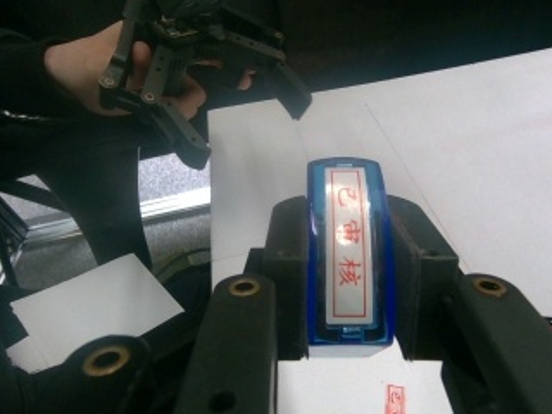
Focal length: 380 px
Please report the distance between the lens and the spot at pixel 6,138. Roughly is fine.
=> That's 31 centimetres.
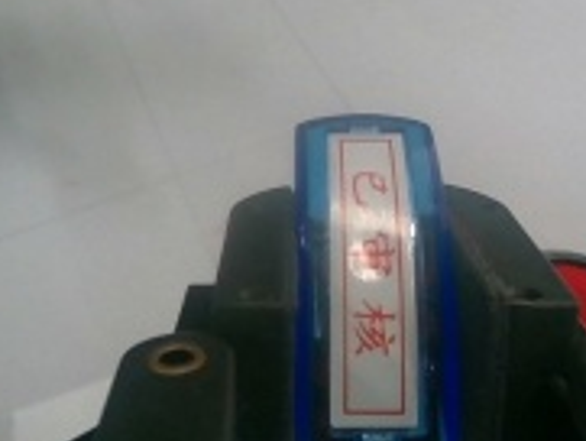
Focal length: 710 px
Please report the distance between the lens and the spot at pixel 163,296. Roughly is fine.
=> That's 29 centimetres.
